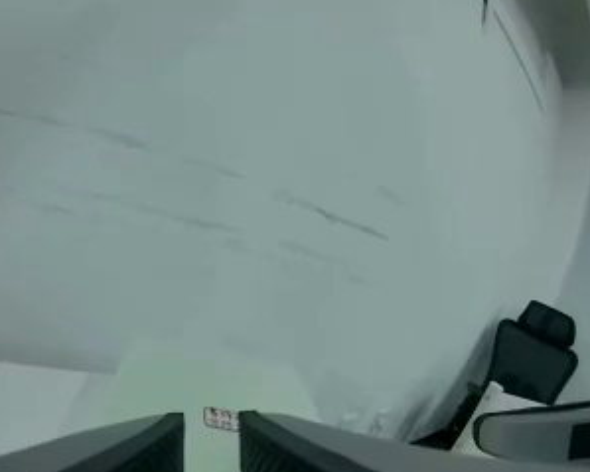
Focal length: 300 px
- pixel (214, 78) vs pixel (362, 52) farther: pixel (362, 52)
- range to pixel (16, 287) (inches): 14
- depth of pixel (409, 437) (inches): 60
